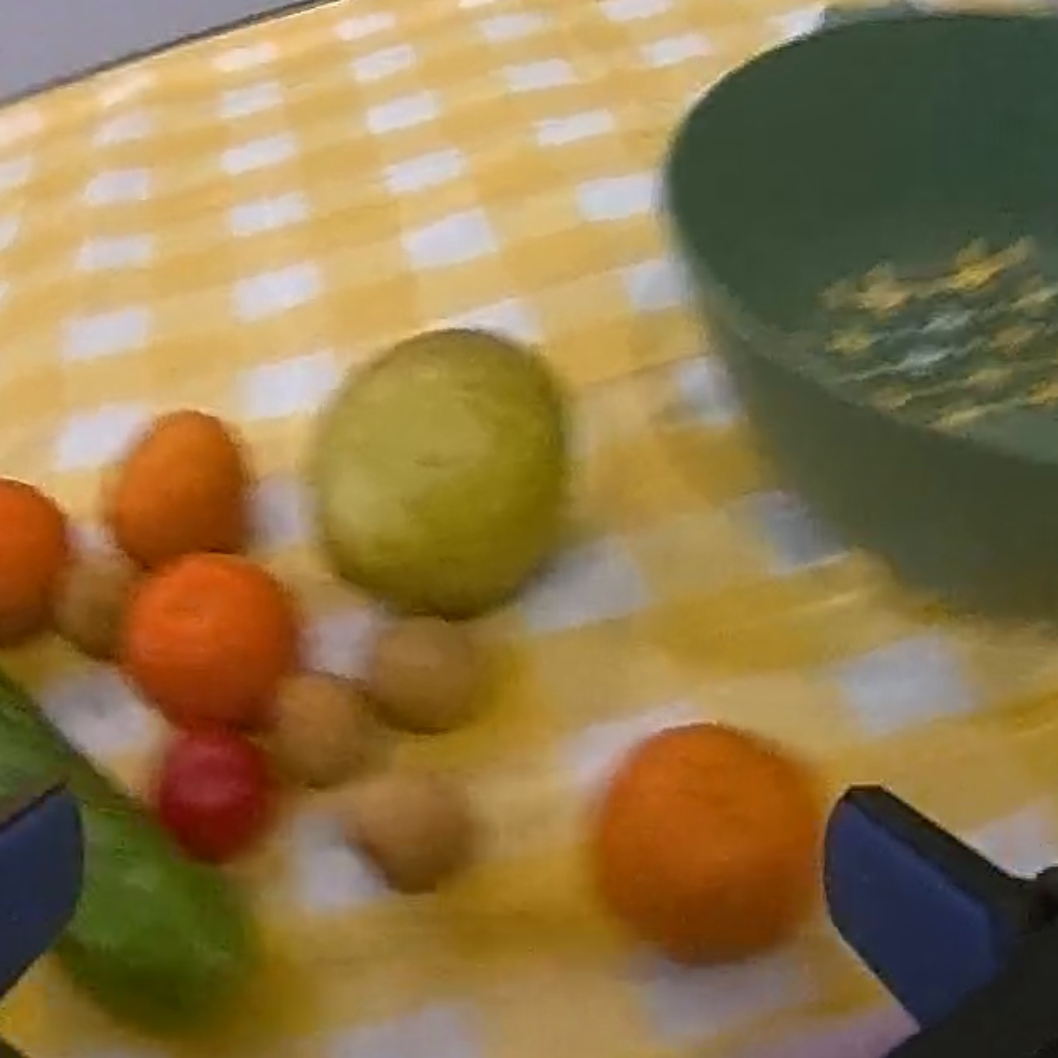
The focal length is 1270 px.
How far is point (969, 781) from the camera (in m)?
0.243
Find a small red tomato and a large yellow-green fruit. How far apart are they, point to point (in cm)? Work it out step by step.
Small red tomato: at (212, 793), depth ≈ 25.9 cm
Large yellow-green fruit: at (444, 471), depth ≈ 27.1 cm
Difference in the image plane ≈ 8.4 cm
Depth difference = 27.1 - 25.9 = 1.2 cm
Total distance = sqrt(difference in the image plane^2 + depth difference^2) = sqrt(8.4^2 + 1.2^2) = 8.5 cm
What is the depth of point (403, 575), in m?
0.277
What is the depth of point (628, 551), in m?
0.309
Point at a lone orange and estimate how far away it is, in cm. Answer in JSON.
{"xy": [704, 840], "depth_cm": 21.8}
